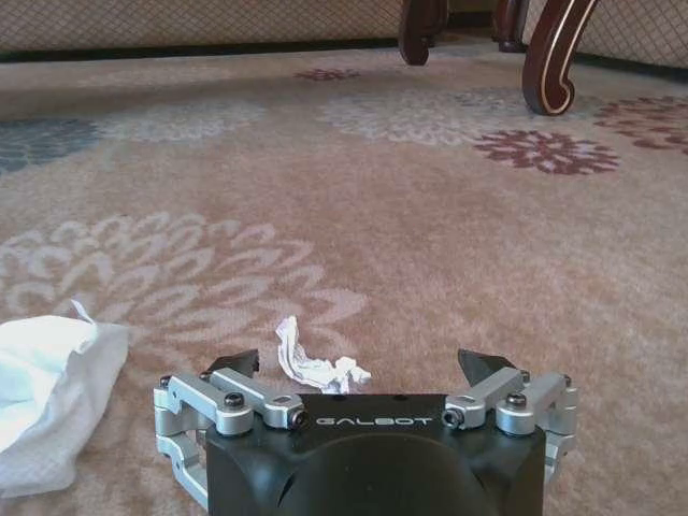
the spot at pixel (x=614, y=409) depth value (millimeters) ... 251
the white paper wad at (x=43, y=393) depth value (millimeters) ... 215
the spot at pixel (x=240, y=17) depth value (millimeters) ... 1602
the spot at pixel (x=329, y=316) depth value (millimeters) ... 326
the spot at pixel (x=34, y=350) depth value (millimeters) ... 234
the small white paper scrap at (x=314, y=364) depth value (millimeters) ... 276
